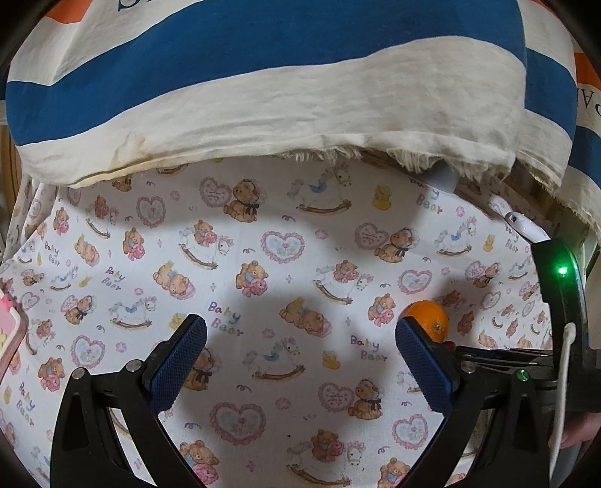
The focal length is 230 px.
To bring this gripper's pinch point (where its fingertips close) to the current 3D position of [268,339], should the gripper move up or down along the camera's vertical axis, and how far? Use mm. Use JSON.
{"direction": "down", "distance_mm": 39}

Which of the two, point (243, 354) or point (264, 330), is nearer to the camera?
point (243, 354)

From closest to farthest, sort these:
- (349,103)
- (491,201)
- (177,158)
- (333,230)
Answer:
1. (349,103)
2. (177,158)
3. (333,230)
4. (491,201)

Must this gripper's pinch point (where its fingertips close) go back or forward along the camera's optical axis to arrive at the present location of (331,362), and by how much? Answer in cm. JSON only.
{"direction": "forward", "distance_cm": 4.4}

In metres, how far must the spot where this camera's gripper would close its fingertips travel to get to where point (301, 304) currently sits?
0.081

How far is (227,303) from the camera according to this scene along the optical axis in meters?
0.196

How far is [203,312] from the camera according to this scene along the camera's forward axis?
184 millimetres

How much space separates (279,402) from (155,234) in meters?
0.185

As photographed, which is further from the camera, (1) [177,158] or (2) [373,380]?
(2) [373,380]

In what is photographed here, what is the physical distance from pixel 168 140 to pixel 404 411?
24.8cm

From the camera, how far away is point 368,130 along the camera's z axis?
0.076 metres

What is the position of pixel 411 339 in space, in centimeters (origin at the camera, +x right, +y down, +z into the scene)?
(5.1, 4.0, 9.0)

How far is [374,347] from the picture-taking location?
0.196 metres

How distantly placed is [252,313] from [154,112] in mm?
173

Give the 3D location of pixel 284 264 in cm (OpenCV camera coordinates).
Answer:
(-1.4, 1.2, 20.4)

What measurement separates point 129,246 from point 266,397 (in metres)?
0.195

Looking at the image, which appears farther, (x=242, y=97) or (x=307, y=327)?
(x=307, y=327)

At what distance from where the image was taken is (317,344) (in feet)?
0.617

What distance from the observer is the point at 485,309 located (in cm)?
22.0

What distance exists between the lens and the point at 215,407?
0.395ft

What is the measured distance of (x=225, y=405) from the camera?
0.124 metres

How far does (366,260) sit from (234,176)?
0.129 meters

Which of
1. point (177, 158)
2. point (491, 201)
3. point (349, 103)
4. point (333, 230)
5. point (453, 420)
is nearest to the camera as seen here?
point (453, 420)

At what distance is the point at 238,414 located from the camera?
4.76 inches

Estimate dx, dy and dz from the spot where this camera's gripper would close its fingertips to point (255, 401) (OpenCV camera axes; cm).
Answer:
(-3.0, 6.9, 0.2)

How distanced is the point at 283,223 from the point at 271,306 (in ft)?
0.252

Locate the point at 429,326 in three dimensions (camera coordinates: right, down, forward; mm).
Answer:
(122, 71, 183)
